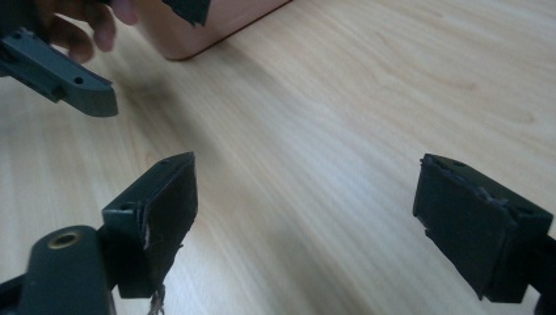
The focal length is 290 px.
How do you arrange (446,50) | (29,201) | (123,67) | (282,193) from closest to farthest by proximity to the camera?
(282,193), (29,201), (446,50), (123,67)

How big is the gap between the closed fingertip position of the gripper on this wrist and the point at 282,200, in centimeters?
7.3

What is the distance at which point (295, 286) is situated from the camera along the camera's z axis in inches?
6.06

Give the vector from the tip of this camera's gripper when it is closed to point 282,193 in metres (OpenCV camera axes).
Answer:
(-0.005, 0.015, 0.073)

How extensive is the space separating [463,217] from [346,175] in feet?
0.36

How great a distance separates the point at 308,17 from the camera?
290 mm

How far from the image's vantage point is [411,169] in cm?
18.2

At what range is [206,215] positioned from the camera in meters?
0.18

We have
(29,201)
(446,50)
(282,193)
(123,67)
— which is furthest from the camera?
(123,67)

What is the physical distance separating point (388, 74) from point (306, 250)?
0.16 meters

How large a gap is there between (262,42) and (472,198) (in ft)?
0.81

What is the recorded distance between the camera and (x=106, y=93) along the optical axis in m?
0.12

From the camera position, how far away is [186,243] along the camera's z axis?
176mm

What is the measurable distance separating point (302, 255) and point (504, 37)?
0.24m

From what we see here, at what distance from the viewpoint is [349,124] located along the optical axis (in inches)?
8.23

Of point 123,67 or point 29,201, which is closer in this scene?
point 29,201

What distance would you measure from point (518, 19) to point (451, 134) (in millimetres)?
148

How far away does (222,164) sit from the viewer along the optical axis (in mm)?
205

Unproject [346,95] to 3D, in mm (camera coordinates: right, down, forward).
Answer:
(55, -50, 225)

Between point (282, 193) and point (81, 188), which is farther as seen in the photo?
point (81, 188)

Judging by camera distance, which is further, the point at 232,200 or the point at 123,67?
the point at 123,67

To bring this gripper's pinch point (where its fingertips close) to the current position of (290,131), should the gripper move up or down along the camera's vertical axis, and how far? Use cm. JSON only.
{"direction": "up", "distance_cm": 2.8}

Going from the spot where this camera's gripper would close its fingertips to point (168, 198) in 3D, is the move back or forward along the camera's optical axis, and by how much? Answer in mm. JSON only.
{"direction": "back", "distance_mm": 36}

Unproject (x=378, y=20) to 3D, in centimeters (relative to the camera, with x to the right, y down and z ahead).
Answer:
(9.8, -13.2, 27.2)

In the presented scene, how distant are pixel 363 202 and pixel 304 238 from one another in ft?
0.14

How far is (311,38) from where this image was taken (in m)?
0.27

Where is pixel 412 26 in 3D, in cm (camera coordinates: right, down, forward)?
(12.5, -12.1, 26.0)
